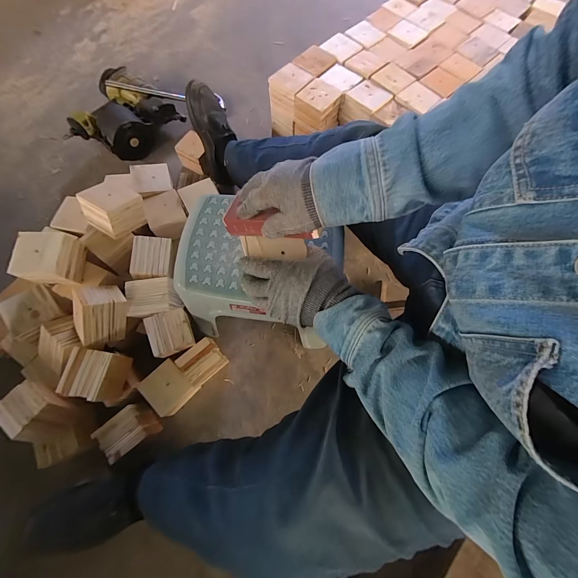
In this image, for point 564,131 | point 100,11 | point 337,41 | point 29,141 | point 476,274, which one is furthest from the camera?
point 100,11

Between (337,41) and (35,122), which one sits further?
(35,122)

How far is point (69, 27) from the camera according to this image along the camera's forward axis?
4.003 ft

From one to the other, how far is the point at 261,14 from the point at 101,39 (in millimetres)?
699

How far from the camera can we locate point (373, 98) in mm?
756

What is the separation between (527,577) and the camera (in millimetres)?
180

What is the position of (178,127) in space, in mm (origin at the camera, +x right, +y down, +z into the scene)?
(-392, -572, 1004)

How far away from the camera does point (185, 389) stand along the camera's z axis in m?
0.67

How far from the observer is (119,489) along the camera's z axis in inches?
22.45

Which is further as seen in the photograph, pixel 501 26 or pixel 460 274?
pixel 501 26

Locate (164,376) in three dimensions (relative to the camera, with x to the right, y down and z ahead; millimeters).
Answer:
(-297, 208, 676)

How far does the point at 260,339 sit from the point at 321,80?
2.407 ft

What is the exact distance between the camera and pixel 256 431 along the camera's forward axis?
2.334 feet

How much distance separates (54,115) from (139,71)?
0.36 meters

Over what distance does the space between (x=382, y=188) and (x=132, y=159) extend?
38.25 inches

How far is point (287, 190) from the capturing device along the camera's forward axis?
1.084 feet

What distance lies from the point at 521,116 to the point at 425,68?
74.7cm

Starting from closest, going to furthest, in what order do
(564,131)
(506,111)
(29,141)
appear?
(564,131) < (506,111) < (29,141)

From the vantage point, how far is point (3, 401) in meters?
0.57

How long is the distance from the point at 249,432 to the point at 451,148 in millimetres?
713

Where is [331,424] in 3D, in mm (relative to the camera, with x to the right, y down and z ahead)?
(49, 156, 327)

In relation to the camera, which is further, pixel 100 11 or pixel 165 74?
pixel 100 11

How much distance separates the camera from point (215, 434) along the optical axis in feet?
2.37
